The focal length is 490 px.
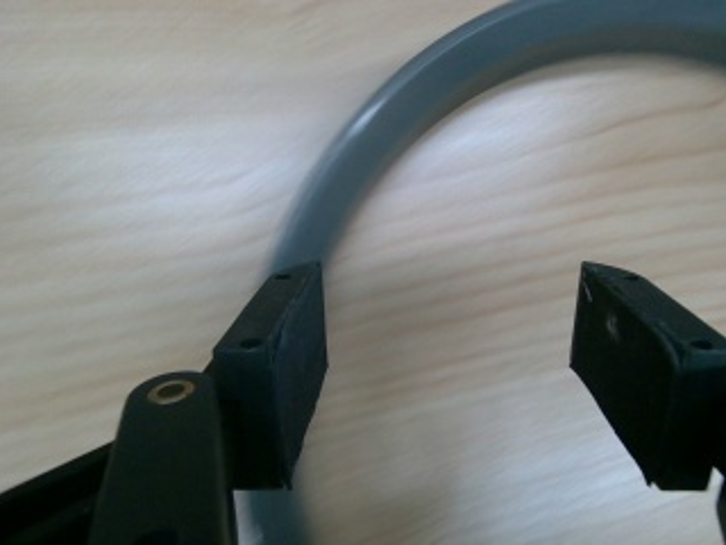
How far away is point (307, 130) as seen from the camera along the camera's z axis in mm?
147

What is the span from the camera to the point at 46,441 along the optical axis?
13.2 centimetres

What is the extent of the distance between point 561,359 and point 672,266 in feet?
0.16

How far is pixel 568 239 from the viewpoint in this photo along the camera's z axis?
0.478 feet

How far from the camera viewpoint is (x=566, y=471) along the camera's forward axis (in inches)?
5.34

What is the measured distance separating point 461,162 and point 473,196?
0.036 ft

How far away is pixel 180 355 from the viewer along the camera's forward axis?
13.6cm

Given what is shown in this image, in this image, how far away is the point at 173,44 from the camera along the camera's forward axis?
150 mm

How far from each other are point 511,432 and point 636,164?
93 mm

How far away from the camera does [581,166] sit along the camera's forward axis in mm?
149

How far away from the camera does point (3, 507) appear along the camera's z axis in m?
0.06

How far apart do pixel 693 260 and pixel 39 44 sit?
20.6 centimetres

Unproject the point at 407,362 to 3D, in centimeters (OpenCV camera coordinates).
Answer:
(1.3, 2.5, 13.8)

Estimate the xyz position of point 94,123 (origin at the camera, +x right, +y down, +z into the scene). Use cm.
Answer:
(-7.6, -4.2, 14.5)
